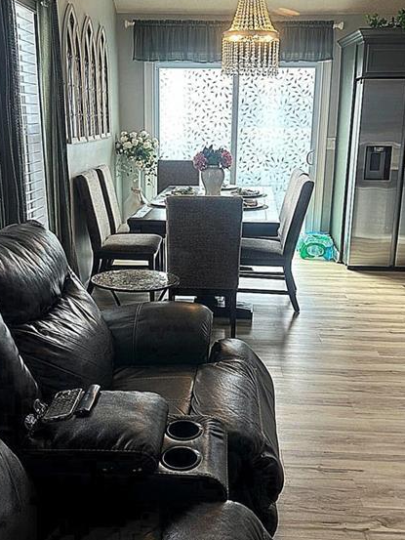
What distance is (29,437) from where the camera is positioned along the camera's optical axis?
1468 millimetres

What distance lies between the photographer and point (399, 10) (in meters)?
5.39

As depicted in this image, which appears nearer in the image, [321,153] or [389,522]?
[389,522]

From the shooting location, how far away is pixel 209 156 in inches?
158

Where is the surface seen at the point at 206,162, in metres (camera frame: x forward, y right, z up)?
(4.02, 0.03, 0.78)

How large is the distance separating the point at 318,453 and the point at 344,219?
11.4 ft

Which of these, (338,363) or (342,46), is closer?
(338,363)

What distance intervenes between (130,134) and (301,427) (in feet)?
12.9

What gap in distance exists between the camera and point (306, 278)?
5.21m

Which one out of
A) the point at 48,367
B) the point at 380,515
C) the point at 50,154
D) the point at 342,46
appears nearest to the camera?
the point at 48,367

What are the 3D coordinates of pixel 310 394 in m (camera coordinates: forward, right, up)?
(3.04, 0.58, -0.67)

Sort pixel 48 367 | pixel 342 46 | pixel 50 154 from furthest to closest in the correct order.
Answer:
1. pixel 342 46
2. pixel 50 154
3. pixel 48 367

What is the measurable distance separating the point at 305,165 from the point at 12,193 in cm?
425

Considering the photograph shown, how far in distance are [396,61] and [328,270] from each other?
79.2 inches

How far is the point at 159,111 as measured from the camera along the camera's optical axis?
20.0 feet

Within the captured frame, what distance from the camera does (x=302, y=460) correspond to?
2.47m

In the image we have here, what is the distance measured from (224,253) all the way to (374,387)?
46.2 inches

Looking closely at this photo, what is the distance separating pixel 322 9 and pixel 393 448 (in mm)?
4559

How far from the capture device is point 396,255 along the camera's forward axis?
543 cm

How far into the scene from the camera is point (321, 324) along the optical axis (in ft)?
13.3

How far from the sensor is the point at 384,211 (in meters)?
5.32

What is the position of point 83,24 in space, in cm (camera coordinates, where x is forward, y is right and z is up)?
(429, -94, 193)

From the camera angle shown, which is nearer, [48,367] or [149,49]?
[48,367]
